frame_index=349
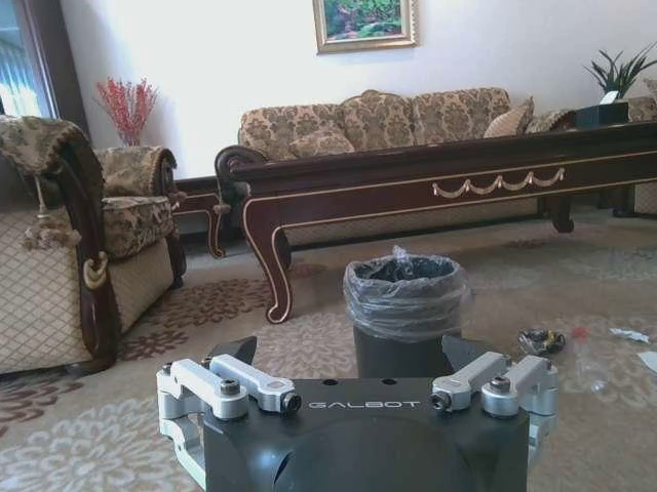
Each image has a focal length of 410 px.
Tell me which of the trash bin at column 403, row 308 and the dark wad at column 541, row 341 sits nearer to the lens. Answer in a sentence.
The trash bin sits closer.
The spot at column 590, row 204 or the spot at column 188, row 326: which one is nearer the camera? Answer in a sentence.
The spot at column 188, row 326 is closer to the camera.
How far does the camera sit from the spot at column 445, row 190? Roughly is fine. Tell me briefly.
Estimated at 4 ft.
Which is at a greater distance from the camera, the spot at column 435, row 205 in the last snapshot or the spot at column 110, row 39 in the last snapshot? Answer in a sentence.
My answer is the spot at column 110, row 39 in the last snapshot.
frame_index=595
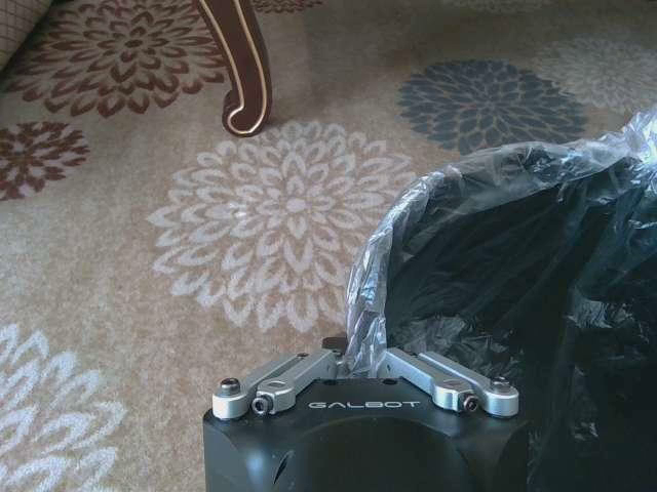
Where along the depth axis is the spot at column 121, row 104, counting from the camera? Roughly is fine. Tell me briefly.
Close to 3 ft.
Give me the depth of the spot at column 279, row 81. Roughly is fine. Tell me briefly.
About 3 ft.
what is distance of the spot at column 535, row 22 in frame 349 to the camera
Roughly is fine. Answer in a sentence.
Its depth is about 11 ft.
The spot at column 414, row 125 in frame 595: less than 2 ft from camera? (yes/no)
No.
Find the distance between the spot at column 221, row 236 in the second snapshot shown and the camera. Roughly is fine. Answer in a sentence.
It's about 2 ft away.
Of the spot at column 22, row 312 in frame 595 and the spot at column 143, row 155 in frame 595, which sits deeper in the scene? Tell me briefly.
the spot at column 143, row 155 in frame 595
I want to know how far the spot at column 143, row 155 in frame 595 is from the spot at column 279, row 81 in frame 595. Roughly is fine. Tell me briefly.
Roughly 1 ft in a straight line.
